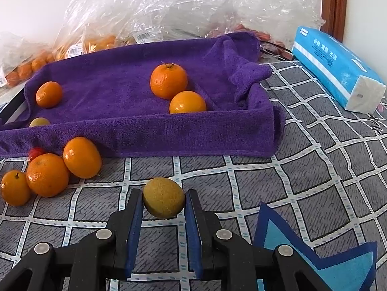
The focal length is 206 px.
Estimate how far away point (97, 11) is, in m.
0.355
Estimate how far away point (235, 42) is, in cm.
28.5
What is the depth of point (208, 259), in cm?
6.8
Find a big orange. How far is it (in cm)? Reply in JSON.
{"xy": [169, 81], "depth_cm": 21.2}
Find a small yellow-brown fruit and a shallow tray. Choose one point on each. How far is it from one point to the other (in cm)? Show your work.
Small yellow-brown fruit: at (164, 198), depth ≈ 10.8 cm
Shallow tray: at (126, 135), depth ≈ 16.4 cm
Gap in the image plane ≈ 4.7 cm
Depth gap = 16.4 - 10.8 = 5.6 cm
Distance = √(gap in the image plane² + depth gap²) = √(4.7² + 5.6²) = 7.3 cm
